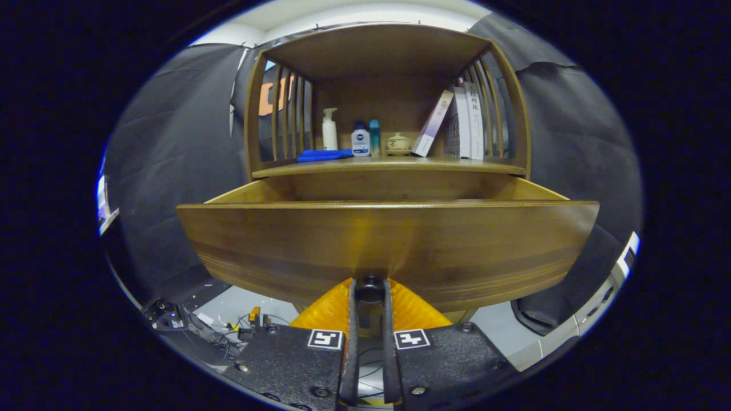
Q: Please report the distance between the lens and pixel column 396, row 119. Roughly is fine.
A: Maybe 56 cm.
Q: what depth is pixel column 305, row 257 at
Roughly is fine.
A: Maybe 15 cm.
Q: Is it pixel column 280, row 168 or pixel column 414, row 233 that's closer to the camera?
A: Should be pixel column 414, row 233.
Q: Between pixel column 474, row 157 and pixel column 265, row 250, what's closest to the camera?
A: It's pixel column 265, row 250.
